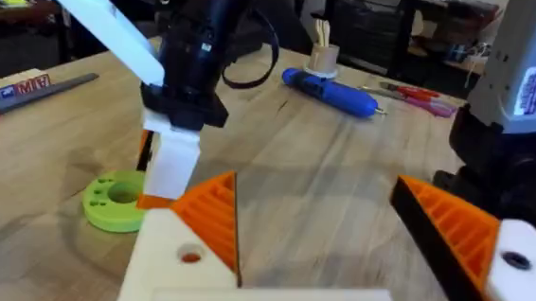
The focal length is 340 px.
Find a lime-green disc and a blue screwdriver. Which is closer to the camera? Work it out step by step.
Lime-green disc: at (112, 192), depth ≈ 39.0 cm
Blue screwdriver: at (346, 97), depth ≈ 65.5 cm
Compare the depths: 39.0 < 65.5
Closer: lime-green disc
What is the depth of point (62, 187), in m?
0.41
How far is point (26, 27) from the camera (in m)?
3.23
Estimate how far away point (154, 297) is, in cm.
9.5
